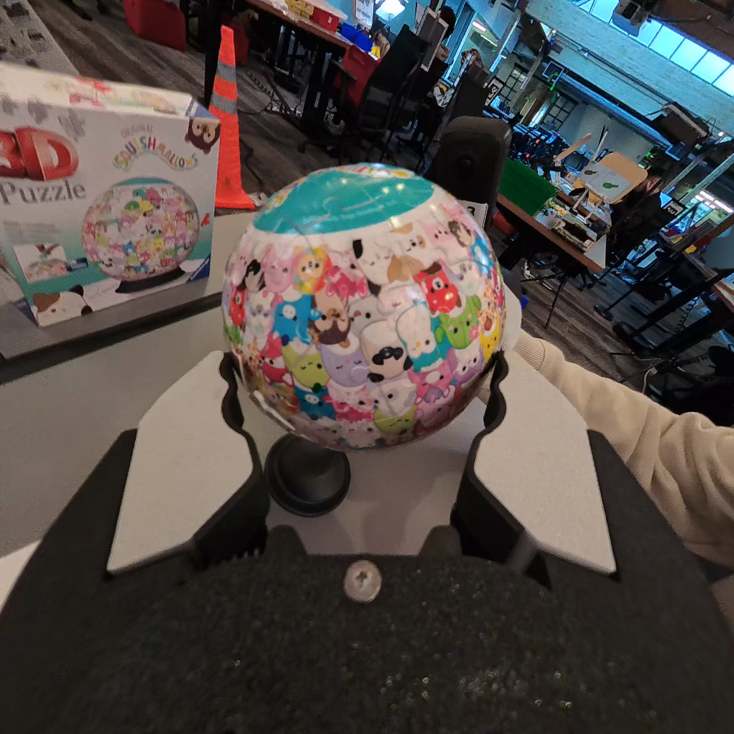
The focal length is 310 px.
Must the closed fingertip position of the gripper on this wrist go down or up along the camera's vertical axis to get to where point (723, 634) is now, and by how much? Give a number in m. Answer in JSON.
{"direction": "down", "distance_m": 0.050}

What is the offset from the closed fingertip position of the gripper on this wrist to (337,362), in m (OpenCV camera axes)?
(-0.008, 0.008, -0.050)

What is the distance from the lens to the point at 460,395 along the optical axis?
109 mm

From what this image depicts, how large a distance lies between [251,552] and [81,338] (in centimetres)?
27.1

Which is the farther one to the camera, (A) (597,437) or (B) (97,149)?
(B) (97,149)

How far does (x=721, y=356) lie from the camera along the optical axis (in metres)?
2.501

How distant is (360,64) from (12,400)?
3025mm

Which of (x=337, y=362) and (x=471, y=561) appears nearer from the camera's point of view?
(x=471, y=561)

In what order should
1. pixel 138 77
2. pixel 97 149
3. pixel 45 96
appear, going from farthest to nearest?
pixel 138 77 > pixel 97 149 > pixel 45 96

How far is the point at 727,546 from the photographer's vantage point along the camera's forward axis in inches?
13.20

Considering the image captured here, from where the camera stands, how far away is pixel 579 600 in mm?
50

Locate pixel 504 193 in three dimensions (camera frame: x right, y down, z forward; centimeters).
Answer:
(67.3, -85.2, 151.3)

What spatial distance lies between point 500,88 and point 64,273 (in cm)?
572.9

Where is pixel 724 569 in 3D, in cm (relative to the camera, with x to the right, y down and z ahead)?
(45.8, 26.0, 39.5)

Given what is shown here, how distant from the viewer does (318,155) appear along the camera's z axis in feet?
9.367

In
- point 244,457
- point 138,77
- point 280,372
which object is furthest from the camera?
point 138,77

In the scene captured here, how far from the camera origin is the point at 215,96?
143.7cm

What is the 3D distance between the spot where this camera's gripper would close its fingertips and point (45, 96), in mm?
285

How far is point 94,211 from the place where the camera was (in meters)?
0.271

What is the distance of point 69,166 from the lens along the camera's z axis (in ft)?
0.778

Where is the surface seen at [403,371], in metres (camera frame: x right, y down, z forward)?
(0.011, 0.001, 0.095)

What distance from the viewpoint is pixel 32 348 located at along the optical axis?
0.288 meters

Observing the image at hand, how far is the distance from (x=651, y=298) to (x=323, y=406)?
5835 mm

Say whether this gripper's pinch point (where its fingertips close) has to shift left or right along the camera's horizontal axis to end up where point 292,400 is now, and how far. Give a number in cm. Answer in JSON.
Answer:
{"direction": "left", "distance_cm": 2.4}

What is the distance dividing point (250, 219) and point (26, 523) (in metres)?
0.516

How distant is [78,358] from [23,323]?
62 millimetres
